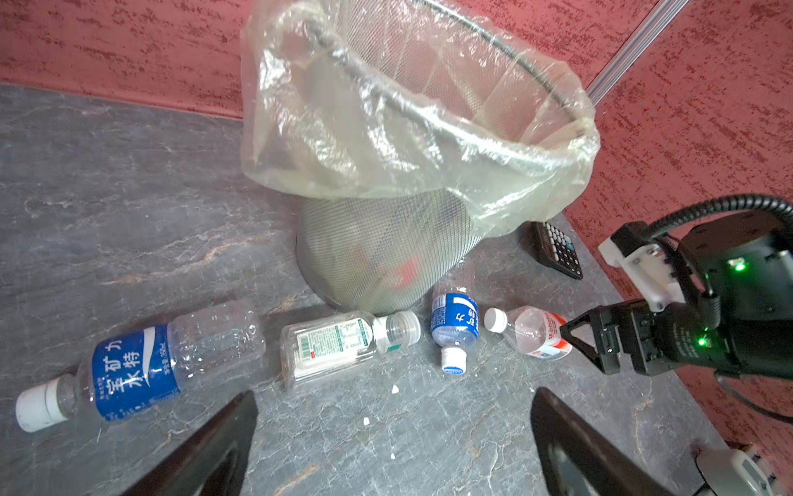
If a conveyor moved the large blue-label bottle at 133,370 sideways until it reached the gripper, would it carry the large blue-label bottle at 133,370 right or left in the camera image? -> right
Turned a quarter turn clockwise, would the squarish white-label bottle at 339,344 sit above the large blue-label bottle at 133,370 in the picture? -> no
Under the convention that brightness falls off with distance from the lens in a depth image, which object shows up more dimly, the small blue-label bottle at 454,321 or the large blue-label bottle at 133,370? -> the small blue-label bottle
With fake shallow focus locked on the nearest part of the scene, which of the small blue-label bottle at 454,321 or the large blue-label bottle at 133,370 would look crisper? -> the large blue-label bottle
